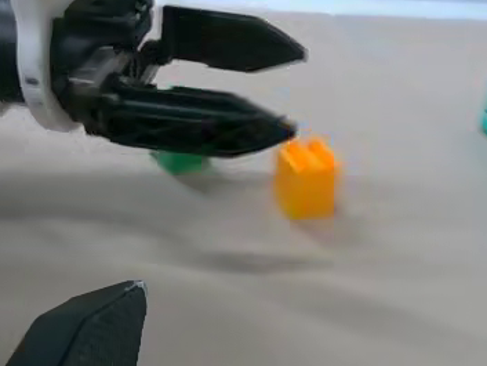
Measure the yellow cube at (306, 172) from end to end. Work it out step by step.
Real span ≈ 4.7 cm
Opposite edges: (306, 141), (306, 218)
Span in pixels = 218 - 141 = 77 px
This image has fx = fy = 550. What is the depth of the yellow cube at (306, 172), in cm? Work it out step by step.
Depth = focal length · real span / span in pixels = 550 · 4.7 / 77 = 33.6 cm
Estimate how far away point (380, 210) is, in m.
0.356
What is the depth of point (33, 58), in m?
0.243
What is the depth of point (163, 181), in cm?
35.0
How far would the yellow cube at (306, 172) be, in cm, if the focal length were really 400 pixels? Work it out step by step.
Depth = focal length · real span / span in pixels = 400 · 4.7 / 77 = 24.4 cm
